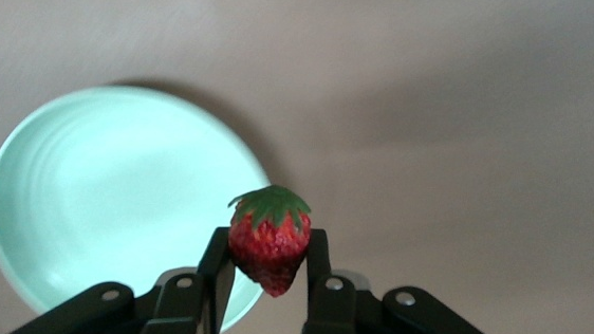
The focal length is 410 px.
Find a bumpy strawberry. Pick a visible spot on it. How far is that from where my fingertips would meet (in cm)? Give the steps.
Where the fingertips would meet: at (269, 267), depth: about 16.4 cm
Bumpy strawberry: at (267, 240), depth: about 13.6 cm
Forward = object depth - fingertip depth = 13.6 - 16.4 = -2.8 cm
Right of the fingertips: about 0.1 cm
Down from the fingertips: about -2.0 cm
Total distance = sqrt(forward^2 + right^2 + down^2) = sqrt((-2.8)^2 + 0.1^2 + (-2.0)^2) = 3.4 cm
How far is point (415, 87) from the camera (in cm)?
27.0
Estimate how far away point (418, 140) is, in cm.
27.9
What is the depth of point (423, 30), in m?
0.26
